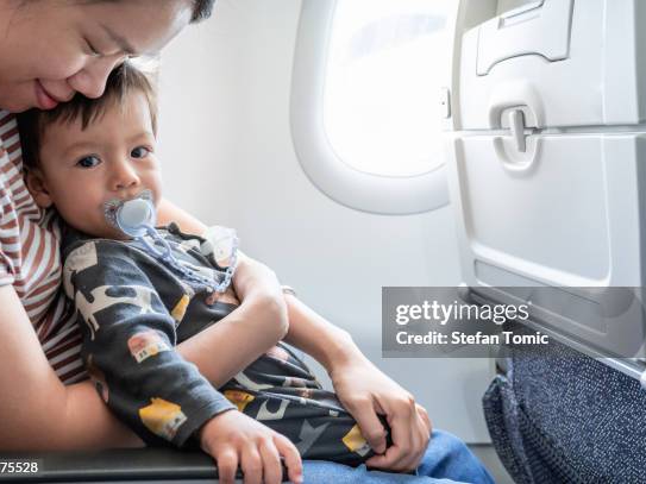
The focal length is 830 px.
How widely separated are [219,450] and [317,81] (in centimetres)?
133

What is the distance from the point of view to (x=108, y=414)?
939mm

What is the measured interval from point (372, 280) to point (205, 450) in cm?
135

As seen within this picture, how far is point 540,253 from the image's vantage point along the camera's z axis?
1.34 metres

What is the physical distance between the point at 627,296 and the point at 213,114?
123cm

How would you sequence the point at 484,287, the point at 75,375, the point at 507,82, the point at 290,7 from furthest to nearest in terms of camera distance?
the point at 290,7 > the point at 484,287 > the point at 507,82 > the point at 75,375

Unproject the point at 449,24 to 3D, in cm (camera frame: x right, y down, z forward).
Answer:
(24, -42, 160)

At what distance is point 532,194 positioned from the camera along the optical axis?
133cm

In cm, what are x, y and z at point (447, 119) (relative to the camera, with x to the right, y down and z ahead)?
(24, -24, 160)

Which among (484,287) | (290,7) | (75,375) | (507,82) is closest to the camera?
(75,375)

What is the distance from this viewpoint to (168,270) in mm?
1087

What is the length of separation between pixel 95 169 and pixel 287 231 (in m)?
1.08

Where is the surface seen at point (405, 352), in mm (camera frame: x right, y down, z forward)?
(221, 298, 2221)

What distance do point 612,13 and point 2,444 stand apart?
847 mm

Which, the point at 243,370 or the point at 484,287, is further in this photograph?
the point at 484,287

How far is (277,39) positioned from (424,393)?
3.27ft

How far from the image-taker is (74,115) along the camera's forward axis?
1.04m

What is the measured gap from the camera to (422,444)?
107cm

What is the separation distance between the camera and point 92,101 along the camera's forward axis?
1046 mm

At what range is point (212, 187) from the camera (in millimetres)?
2074

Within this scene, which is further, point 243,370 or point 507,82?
point 507,82

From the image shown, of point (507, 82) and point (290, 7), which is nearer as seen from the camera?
point (507, 82)

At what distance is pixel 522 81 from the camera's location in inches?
49.9
